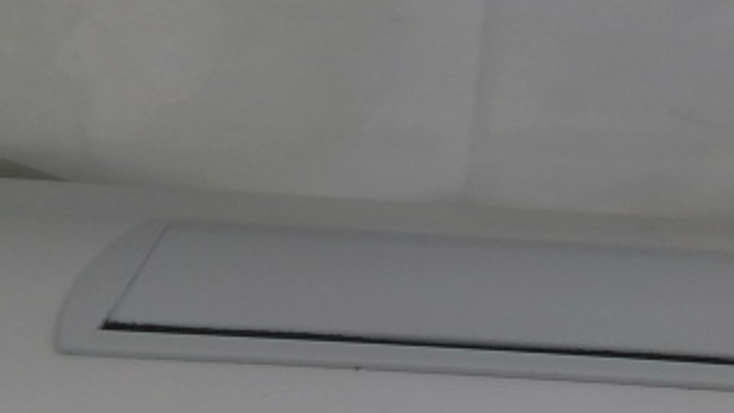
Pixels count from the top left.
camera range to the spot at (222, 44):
22.1 inches
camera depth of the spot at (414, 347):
17.8 inches
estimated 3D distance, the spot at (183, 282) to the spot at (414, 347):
4.6 inches
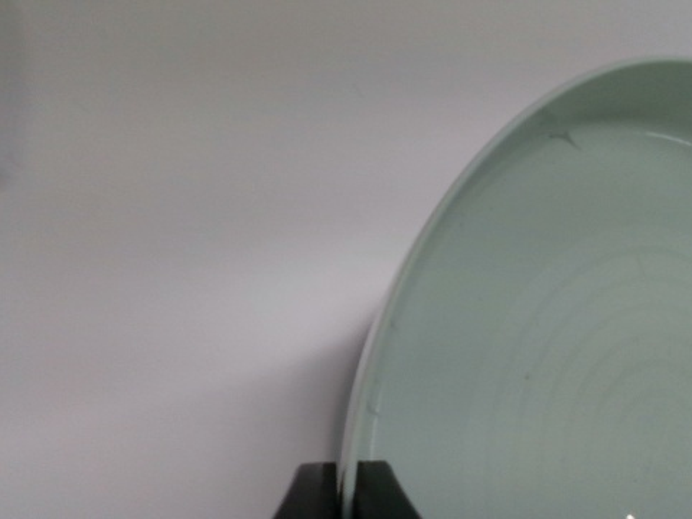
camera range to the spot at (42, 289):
9.9 inches
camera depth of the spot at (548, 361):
5.7 inches
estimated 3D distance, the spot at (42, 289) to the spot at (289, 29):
5.7 inches
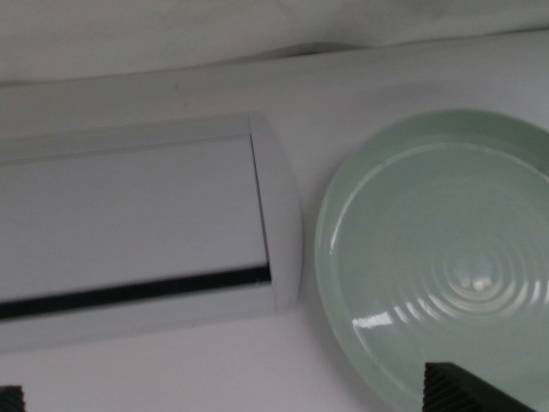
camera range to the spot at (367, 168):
13.2 inches
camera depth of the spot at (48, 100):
13.5 inches
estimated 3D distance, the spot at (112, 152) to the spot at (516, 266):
10.2 inches
